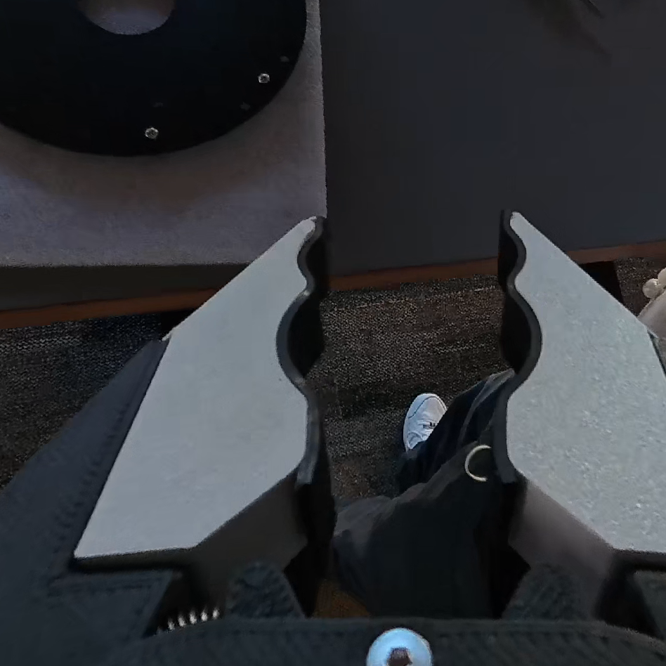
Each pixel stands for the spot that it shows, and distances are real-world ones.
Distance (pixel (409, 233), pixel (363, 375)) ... 105.9cm.
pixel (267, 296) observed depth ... 10.6cm.
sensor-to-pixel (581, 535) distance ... 6.4cm.
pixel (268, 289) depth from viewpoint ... 10.8cm.
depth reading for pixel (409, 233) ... 26.4cm.
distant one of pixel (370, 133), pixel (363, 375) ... Pixel (363, 375).
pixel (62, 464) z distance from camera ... 8.1cm.
